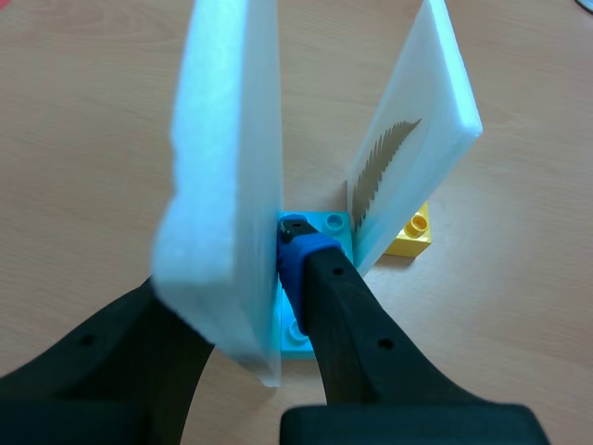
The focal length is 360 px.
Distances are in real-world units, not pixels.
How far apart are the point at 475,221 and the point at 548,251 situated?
0.045 meters

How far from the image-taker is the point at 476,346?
182mm

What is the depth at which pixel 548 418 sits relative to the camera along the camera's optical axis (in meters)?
0.170

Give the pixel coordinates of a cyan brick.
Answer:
[327, 222]

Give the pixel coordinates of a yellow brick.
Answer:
[411,232]

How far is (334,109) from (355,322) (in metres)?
0.197

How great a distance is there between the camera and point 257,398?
160mm

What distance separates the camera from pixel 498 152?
24.3cm

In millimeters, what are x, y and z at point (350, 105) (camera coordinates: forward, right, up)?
(247, 33, 79)

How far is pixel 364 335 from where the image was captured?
0.218 ft

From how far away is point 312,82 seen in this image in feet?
0.827

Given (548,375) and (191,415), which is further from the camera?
(548,375)

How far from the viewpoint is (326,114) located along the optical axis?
24.0cm

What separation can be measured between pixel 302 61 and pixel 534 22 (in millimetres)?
221

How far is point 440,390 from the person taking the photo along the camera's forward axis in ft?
0.180

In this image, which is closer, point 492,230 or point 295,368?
point 295,368

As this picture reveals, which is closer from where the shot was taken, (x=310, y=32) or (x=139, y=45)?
(x=139, y=45)

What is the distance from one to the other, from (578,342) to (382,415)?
0.202 m

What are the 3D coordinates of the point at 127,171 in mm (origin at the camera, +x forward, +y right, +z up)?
(204, -99, 28)
